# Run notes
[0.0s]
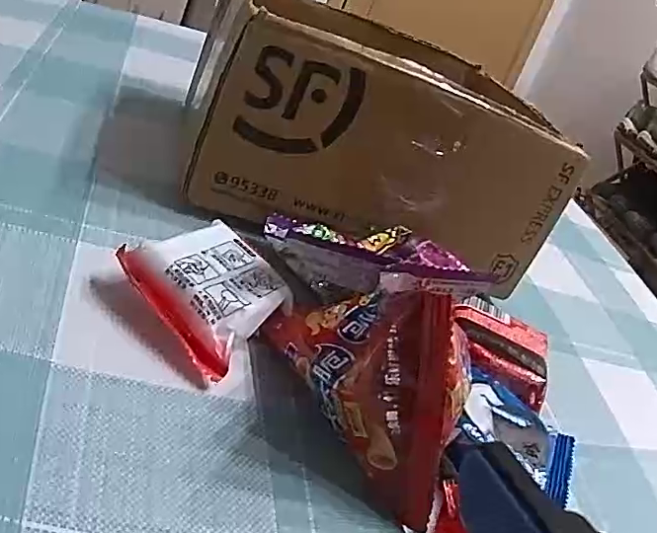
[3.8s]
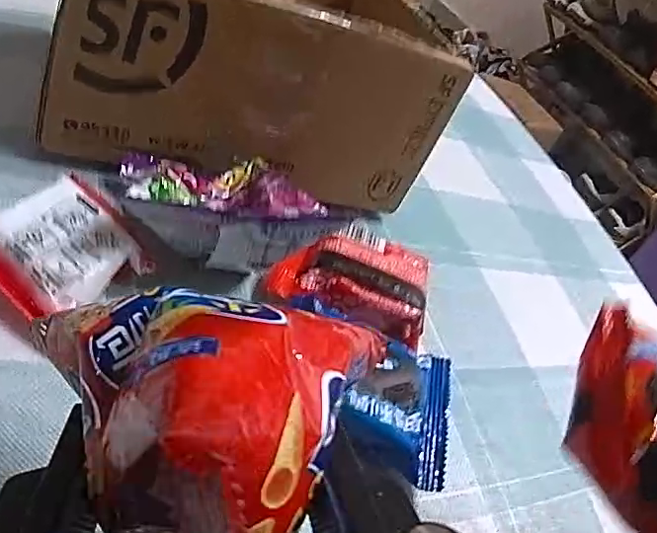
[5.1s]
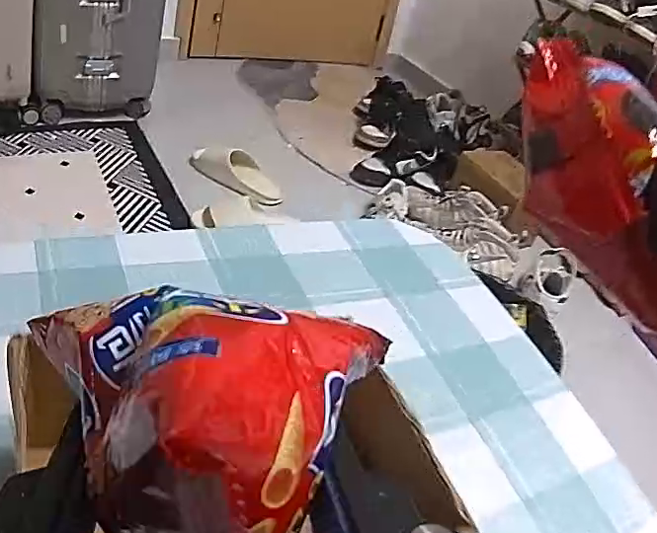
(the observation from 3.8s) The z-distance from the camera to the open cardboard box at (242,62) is 26.3cm.
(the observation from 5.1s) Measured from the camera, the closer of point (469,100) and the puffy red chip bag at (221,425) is the puffy red chip bag at (221,425).
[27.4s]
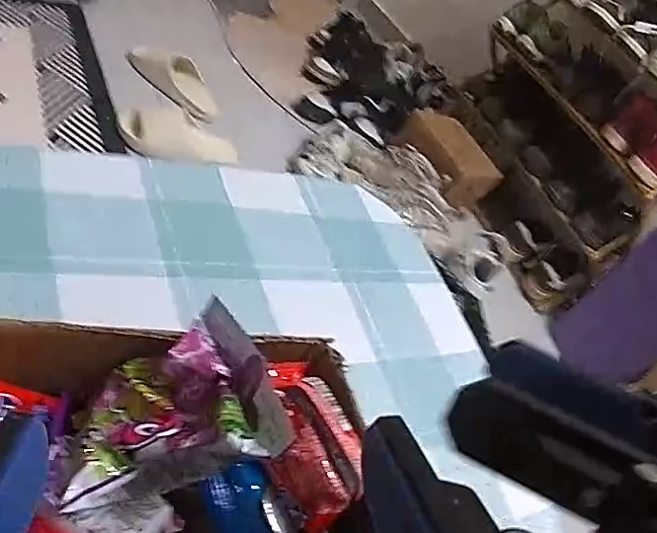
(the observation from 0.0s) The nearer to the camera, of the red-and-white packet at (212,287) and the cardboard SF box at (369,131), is the red-and-white packet.
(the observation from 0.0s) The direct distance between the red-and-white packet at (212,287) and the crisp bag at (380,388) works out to 7.6cm.
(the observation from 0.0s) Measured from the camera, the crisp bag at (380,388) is 18.8cm away.
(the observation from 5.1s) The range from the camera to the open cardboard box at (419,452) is 30.7cm.
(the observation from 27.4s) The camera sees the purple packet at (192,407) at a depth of 20.9cm.
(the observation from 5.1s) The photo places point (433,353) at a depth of 53.9cm.
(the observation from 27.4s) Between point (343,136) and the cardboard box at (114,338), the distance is 127.9cm.
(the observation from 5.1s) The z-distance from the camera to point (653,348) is 147.5cm.
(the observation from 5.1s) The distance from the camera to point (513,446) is 47.7cm.
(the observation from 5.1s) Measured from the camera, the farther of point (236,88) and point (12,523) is point (236,88).
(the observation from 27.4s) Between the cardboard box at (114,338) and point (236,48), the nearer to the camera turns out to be the cardboard box at (114,338).
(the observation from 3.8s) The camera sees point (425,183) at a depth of 42.0cm.
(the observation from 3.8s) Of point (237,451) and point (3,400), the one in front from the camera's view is point (237,451).
